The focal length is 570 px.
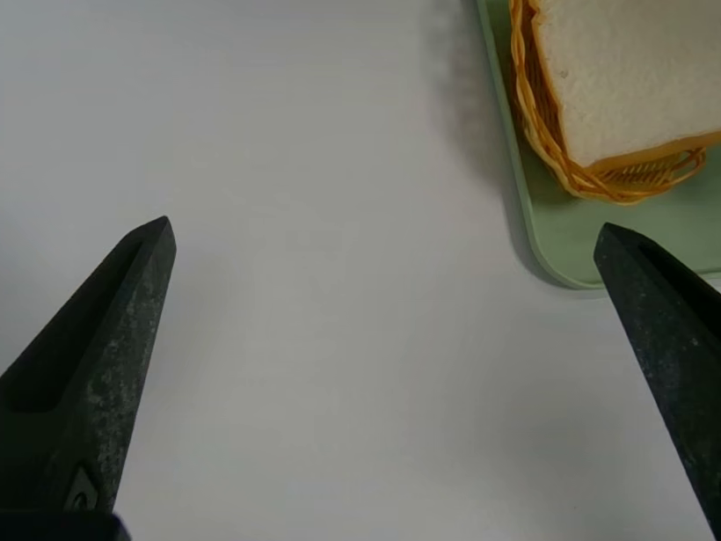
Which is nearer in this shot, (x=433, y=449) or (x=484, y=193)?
(x=433, y=449)

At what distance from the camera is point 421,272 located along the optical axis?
32.4 centimetres

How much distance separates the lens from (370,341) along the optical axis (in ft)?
1.01

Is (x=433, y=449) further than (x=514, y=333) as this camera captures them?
No

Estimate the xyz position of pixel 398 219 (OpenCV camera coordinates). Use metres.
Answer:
(0.022, -0.030, 0.331)

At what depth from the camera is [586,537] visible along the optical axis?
0.981 feet

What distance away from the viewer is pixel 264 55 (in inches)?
13.70

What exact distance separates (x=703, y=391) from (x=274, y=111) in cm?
29.2

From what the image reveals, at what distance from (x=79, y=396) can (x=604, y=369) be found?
30.8 cm

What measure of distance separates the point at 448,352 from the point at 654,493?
13.3 centimetres

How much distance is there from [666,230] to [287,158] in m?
0.24

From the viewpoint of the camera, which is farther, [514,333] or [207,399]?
[514,333]

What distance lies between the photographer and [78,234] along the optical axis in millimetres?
300

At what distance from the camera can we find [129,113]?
0.32 meters

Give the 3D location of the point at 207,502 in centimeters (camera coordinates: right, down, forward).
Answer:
(-7.4, 11.3, 27.5)

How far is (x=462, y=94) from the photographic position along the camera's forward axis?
36.2 cm

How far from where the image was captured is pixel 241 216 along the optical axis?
1.039 feet

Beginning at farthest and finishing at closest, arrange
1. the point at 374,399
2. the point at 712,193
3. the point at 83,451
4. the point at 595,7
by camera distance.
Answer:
the point at 712,193 → the point at 595,7 → the point at 374,399 → the point at 83,451

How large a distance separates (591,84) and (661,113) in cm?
3.9

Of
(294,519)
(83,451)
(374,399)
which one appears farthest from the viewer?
(374,399)

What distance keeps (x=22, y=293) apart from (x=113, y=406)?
0.794ft

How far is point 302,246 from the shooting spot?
0.32m

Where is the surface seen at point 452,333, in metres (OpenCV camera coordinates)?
(0.051, 0.035, 0.317)
